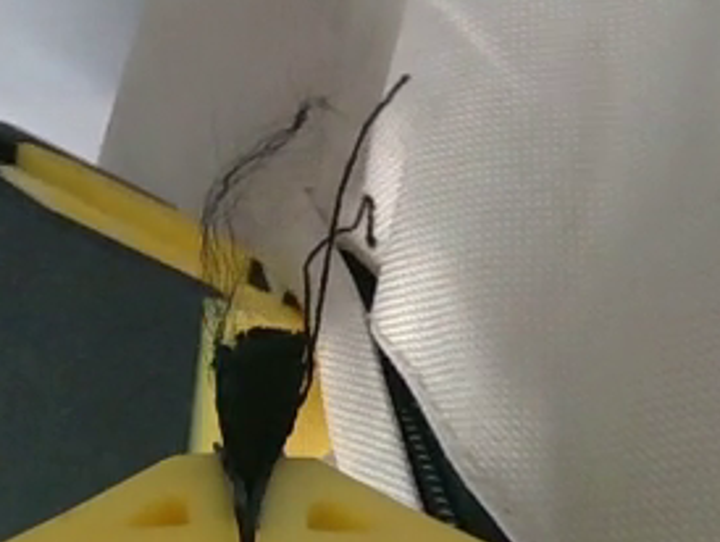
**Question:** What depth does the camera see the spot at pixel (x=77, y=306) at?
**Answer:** approx. 13.0 cm

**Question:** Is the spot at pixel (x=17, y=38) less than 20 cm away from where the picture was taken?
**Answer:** no

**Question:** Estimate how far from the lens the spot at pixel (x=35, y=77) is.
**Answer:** approx. 28.1 cm

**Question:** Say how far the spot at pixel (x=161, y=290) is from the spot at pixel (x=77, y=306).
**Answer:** approx. 1.1 cm

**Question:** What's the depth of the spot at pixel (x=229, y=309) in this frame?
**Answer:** approx. 13.6 cm

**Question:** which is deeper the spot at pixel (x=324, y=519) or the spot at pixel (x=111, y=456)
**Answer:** the spot at pixel (x=111, y=456)

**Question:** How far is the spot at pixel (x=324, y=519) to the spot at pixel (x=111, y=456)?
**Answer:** approx. 5.9 cm

